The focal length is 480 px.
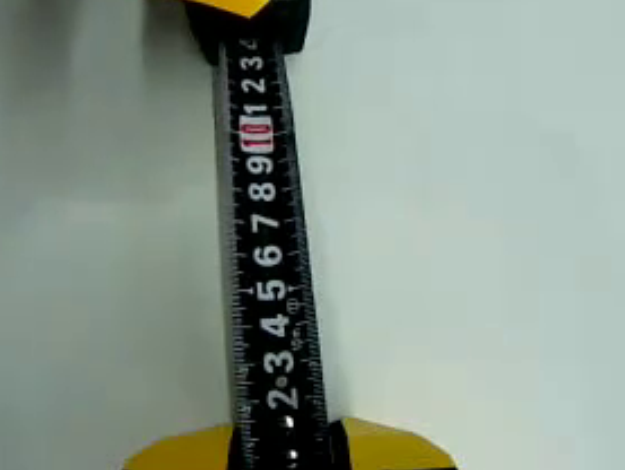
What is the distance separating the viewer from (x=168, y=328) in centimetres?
13.9

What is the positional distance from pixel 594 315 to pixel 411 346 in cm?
6.4

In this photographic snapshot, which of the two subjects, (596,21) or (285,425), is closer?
(285,425)

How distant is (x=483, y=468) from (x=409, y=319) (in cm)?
5.2

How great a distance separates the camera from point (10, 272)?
0.145m

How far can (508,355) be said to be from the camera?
0.441ft

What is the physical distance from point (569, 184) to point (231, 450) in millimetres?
138

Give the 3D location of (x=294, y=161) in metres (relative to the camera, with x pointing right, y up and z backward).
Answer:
(-0.005, 0.022, -0.141)

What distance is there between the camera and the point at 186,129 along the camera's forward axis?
161 millimetres

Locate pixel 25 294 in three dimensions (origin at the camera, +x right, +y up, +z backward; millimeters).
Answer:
(-98, -22, -143)

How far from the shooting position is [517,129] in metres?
0.158

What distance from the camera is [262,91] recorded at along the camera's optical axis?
0.484 ft

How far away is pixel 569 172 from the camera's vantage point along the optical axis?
15.3 cm

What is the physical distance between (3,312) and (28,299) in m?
0.012

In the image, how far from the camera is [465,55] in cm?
16.9

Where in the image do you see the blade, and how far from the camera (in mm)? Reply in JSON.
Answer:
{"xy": [262, 249], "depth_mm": 131}

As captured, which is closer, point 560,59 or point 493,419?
point 493,419

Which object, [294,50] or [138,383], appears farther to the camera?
[294,50]
